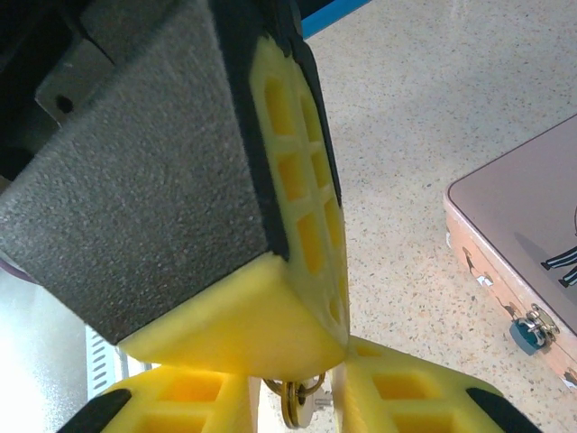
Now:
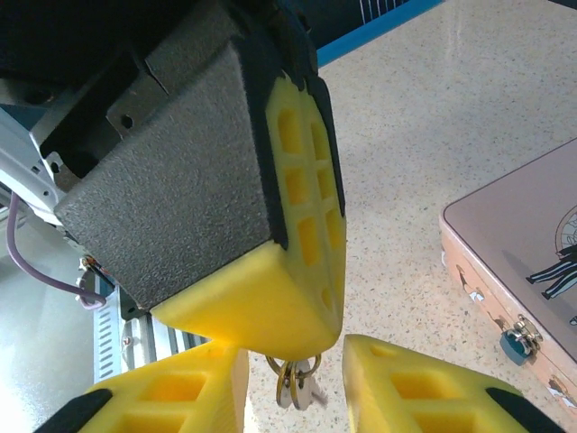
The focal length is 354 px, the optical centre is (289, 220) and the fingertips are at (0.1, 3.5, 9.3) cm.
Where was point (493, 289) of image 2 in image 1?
[503, 274]
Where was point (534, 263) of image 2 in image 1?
[550, 247]
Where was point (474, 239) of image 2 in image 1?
[483, 220]
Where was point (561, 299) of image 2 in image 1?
out of view
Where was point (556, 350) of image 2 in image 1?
[574, 343]
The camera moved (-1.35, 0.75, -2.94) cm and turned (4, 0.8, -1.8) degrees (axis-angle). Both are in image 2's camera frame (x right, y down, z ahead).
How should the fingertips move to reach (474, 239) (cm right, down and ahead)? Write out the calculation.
In image 1: (483, 220)
Lens distortion: small
Corrected for the turn = (483, 220) rotated by (-4, -0.8, 1.8) degrees = (477, 251)
Disparity in y = 251 − 239 = 12 px
Pixels from centre = 251 − 220 = 31 px
Depth = (focal length × move down − pixels from centre × move ahead) ÷ disparity = (354 × 0.75 − 31 × (-2.94)) ÷ 12 = (265.5 − (-91.14)) ÷ 12 = 356.64 ÷ 12 = 29.7 cm
Right of the camera = (x − centre x) × depth ÷ focal length = (474 − 289) × 29.7 ÷ 354 = 15.5 cm
Down from the camera = (y − centre y) × depth ÷ focal length = (239 − 220) × 29.7 ÷ 354 = 1.6 cm
Offset = (right, down, depth) − fingertips = (15.5, 1.6, 29.7) − (0.1, 3.5, 9.3) = (15.4, -1.9, 20.4) cm
Between the fingers? no
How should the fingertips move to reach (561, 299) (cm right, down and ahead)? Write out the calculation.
In image 1: out of view, so can't triangulate
Estimated depth ≈ 25.9 cm
Right of the camera ≈ 20.1 cm
Down from the camera ≈ 5.8 cm
Offset = (right, down, depth) − fingertips = (20.1, 5.8, 25.9) − (0.1, 3.5, 9.3) = (20.0, 2.3, 16.6) cm
Between the fingers? no
